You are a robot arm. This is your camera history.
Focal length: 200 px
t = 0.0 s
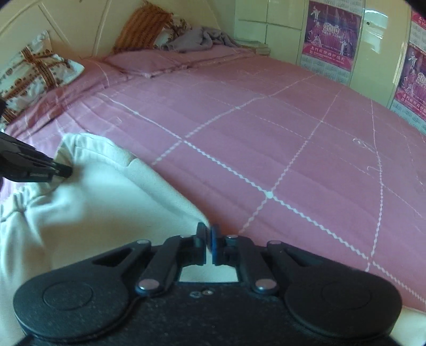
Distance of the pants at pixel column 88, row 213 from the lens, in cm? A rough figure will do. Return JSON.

{"answer_cm": 20}

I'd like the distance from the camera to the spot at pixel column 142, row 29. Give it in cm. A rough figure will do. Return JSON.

{"answer_cm": 71}

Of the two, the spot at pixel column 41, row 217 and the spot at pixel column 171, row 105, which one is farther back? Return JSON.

{"answer": "spot at pixel column 171, row 105"}

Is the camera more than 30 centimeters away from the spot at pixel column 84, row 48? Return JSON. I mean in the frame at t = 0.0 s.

{"answer": true}

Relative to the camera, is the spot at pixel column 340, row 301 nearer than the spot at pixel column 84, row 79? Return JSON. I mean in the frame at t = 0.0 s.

{"answer": true}

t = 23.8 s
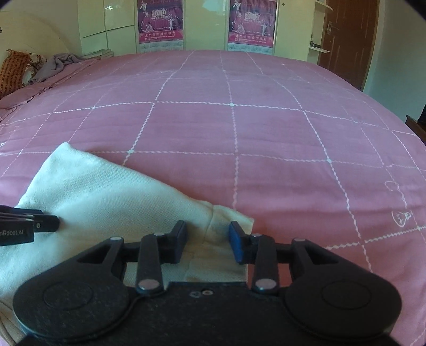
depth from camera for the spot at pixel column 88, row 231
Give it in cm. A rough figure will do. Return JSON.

{"answer_cm": 15}

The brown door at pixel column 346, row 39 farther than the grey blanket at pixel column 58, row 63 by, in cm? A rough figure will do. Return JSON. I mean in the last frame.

{"answer_cm": 72}

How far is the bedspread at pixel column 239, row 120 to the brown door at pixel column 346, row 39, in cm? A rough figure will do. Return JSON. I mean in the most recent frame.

{"answer_cm": 257}

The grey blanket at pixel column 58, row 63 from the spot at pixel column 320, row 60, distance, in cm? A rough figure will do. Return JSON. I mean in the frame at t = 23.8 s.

{"answer_cm": 256}

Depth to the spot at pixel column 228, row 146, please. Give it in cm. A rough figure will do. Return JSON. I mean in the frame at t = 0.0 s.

{"answer_cm": 34}

